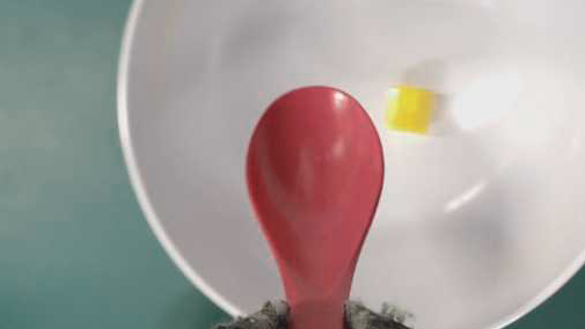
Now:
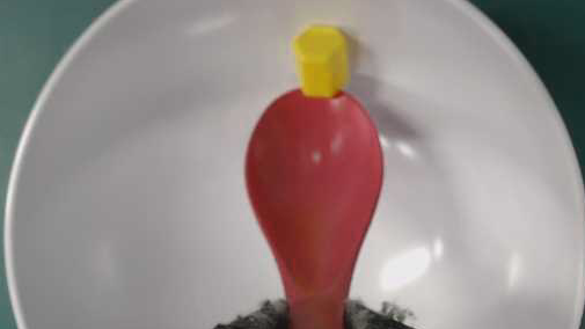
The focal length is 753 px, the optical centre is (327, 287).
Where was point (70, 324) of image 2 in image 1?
[167, 116]
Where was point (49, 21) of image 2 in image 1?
out of view
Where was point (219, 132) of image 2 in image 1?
out of view
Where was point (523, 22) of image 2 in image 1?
out of view
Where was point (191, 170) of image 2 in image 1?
out of view
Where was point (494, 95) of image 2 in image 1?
out of view
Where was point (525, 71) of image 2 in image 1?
out of view
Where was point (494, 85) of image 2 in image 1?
out of view
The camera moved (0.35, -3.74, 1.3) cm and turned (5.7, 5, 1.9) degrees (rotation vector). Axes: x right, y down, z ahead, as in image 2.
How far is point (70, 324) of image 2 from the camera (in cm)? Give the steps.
Match in image 1: (167, 116)
Lens distortion: small
Corrected for the turn = (167, 116) rotated by (-5.7, -5, -1.9) degrees = (96, 197)
Shift in y = 197 − 324 = -127 px
Pixels from centre = 197 − 287 = -90 px
Depth = (focal length × move down − pixels from centre × move ahead) / shift = (753 × (-3.74) − (-90) × 1.3) / (-127) = (-2816.22 − (-117)) / (-127) = -2699.22 / (-127) = 21.3 cm
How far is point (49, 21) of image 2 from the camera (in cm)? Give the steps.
Match in image 1: out of view, so can't triangulate
Depth by eye ≈ 26.2 cm
